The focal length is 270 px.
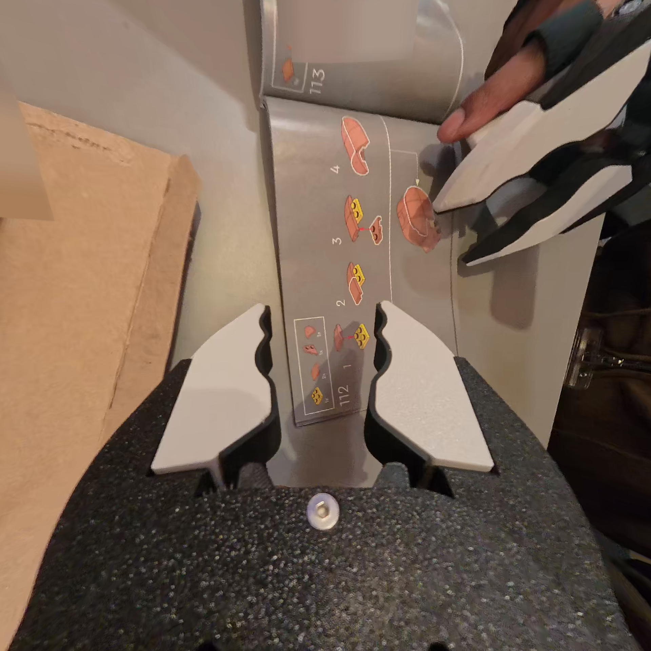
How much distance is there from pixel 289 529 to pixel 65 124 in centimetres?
18.5

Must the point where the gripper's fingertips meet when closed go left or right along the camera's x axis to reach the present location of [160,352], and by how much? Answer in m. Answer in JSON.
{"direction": "left", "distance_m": 0.072}

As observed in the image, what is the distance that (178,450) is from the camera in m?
0.064

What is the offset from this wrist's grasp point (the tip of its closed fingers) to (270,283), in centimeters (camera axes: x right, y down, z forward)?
(-3.1, -1.4, 1.1)

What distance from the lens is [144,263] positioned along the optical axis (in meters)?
0.133

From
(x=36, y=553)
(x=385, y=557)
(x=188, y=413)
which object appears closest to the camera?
(x=385, y=557)

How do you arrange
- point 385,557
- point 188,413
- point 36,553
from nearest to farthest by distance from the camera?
point 385,557 < point 188,413 < point 36,553

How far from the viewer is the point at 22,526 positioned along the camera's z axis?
4.45 inches

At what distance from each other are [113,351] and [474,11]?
355 millimetres

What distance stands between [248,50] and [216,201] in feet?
0.305

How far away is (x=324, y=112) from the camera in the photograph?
0.154 m

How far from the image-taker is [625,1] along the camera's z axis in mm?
106

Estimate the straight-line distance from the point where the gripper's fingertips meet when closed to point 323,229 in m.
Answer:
0.050

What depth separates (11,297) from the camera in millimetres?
115

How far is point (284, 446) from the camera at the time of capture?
0.504 ft

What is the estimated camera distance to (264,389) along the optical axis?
0.080 metres

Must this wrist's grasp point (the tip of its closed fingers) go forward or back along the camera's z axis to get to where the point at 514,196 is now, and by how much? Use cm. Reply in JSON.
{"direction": "forward", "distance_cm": 7.5}

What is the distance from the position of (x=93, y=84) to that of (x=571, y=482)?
515 mm

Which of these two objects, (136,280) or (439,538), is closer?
(439,538)

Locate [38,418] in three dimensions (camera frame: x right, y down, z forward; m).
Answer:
(-0.122, 0.040, 0.116)

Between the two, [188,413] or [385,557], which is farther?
[188,413]

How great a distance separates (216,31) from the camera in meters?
0.151

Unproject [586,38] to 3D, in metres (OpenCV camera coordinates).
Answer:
(0.110, -0.122, 0.116)

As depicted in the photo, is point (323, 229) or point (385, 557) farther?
point (323, 229)

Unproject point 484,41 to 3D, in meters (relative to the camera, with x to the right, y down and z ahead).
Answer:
(0.129, -0.231, 0.222)

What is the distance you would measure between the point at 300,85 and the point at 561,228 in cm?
17.8

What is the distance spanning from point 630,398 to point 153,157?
41.9cm
